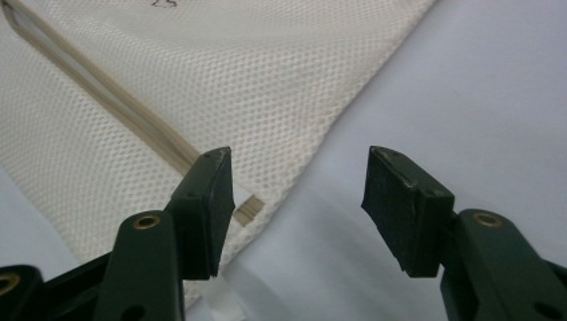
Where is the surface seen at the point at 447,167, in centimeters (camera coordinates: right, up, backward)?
(8.0, -0.4, -14.1)

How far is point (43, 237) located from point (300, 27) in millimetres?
207

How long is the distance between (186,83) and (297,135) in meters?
0.079

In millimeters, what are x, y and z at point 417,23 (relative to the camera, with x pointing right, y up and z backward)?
(90, 92, -194)

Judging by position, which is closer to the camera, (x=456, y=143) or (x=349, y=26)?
(x=456, y=143)

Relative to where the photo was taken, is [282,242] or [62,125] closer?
[282,242]

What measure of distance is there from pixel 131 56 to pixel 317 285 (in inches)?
7.53

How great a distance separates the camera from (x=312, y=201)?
14.6cm

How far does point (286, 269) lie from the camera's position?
0.132m

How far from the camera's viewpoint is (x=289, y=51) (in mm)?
185

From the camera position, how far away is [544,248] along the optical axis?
0.383 ft

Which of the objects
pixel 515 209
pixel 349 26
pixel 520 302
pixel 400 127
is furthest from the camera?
pixel 349 26

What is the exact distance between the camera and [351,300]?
0.398ft

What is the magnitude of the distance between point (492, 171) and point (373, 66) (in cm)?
8.8

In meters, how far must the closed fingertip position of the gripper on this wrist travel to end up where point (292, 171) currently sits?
0.041

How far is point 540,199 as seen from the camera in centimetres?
12.6

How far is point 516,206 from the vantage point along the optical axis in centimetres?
12.6

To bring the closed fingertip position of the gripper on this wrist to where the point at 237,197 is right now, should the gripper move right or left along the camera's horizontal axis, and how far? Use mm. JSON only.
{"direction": "left", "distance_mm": 32}

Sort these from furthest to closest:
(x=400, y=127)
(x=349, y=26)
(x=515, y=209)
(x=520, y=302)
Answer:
1. (x=349, y=26)
2. (x=400, y=127)
3. (x=515, y=209)
4. (x=520, y=302)

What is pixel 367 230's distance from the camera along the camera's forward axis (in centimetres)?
13.4

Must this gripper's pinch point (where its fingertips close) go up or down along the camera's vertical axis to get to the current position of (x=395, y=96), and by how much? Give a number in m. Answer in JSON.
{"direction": "up", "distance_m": 0.043}

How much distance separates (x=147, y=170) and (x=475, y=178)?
0.169 m

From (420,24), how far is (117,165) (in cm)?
21.1

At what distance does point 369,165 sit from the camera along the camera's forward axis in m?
0.103

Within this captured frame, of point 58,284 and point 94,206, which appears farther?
point 94,206

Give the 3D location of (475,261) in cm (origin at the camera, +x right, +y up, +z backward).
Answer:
(4.0, -2.1, -6.1)

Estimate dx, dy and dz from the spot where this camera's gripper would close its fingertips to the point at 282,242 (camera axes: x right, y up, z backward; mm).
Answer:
(-9, -33, -26)
